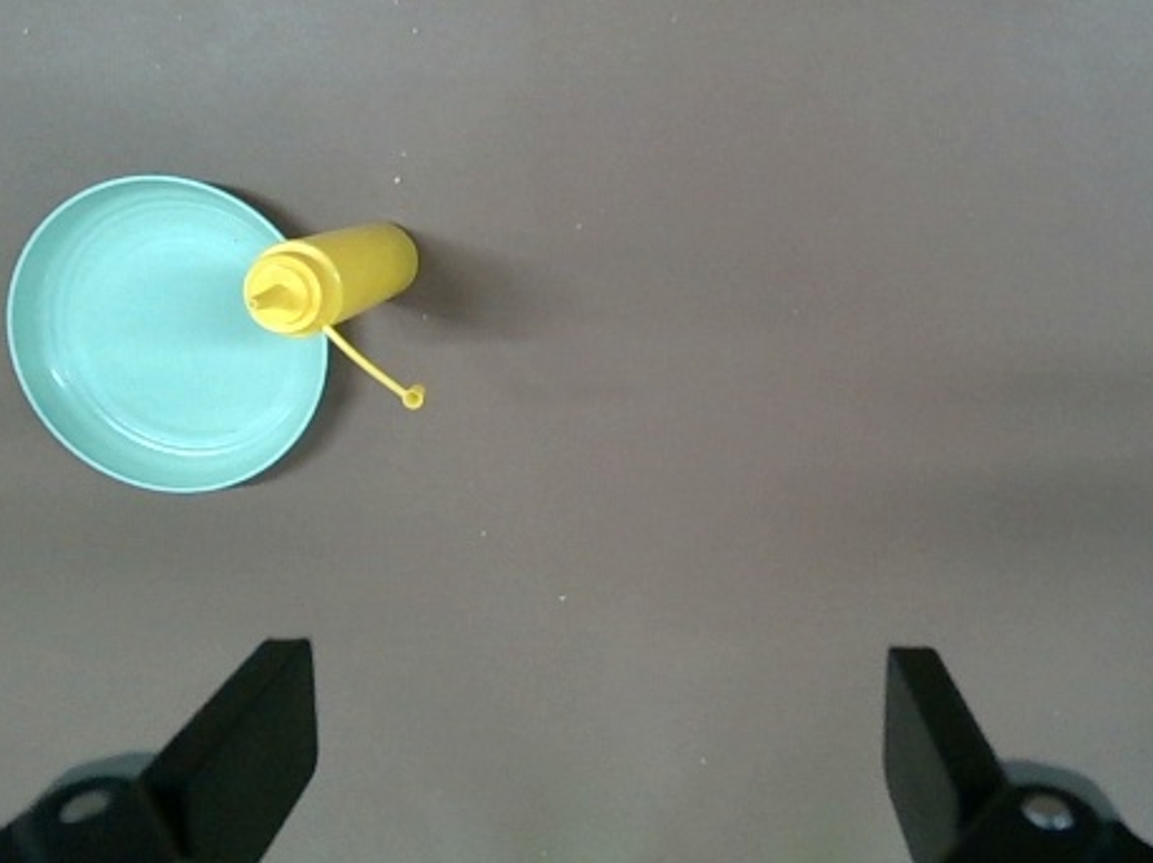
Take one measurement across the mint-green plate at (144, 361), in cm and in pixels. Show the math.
Physical span ≈ 19.9 cm
Edges: (99, 184), (224, 487)
Span in the image = √((224 − 99)² + (487 − 184)²) = 328 px
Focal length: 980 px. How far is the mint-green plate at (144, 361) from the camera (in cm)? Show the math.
Distance = focal length × physical span ÷ span in the image = 980 × 19.9 ÷ 328 = 59.5 cm
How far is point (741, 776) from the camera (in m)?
0.67
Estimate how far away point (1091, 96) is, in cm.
58.1
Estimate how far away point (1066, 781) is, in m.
0.66
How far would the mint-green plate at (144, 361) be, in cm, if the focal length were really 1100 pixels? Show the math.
Distance = focal length × physical span ÷ span in the image = 1100 × 19.9 ÷ 328 = 66.7 cm
